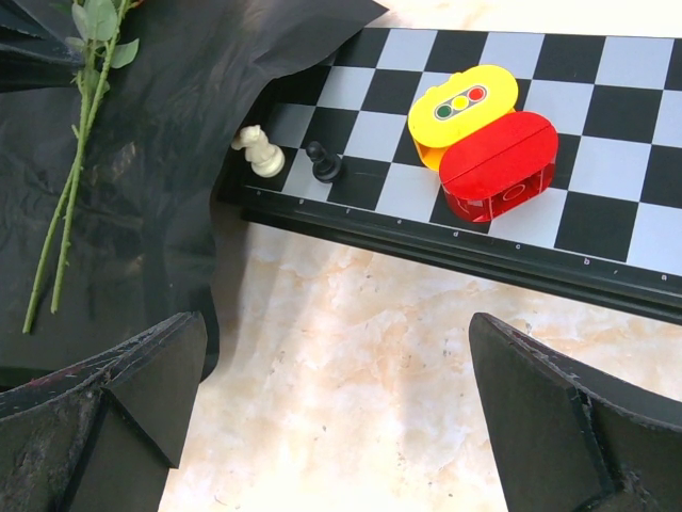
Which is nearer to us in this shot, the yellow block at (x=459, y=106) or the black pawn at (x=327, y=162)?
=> yellow block
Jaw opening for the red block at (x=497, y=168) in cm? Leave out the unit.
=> 6.4
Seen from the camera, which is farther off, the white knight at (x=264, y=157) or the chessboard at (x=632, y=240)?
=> white knight
